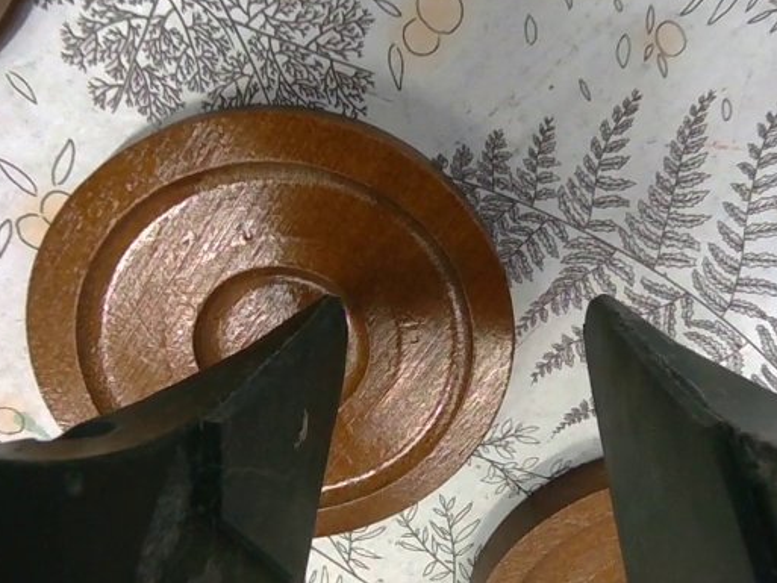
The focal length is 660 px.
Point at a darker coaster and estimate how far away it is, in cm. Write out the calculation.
Position in the image: (262, 209)
Edge pixels: (61, 210), (502, 397)
Apparent span = sqrt((502 - 61)^2 + (397 - 210)^2) = 479 px
Actual span: about 10.6 cm
Distance = focal length * actual span / apparent span = 660 * 10.6 / 479 = 14.6 cm
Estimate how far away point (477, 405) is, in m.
0.159
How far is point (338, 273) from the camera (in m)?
0.147
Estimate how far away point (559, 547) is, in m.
0.178
